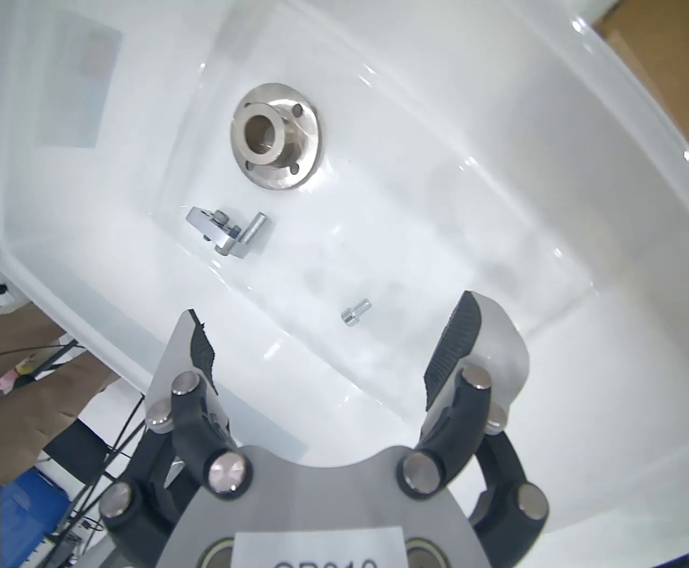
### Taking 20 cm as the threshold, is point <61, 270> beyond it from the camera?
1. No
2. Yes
2. Yes

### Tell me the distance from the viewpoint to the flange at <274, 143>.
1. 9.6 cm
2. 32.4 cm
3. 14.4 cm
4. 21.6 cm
3. 14.4 cm

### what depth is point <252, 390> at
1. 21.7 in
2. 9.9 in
2. 9.9 in

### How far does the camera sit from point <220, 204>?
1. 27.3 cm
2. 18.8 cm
2. 18.8 cm

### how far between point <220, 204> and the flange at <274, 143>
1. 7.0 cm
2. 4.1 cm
1. 7.0 cm

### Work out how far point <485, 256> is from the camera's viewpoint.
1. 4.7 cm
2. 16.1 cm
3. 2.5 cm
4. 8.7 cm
2. 16.1 cm

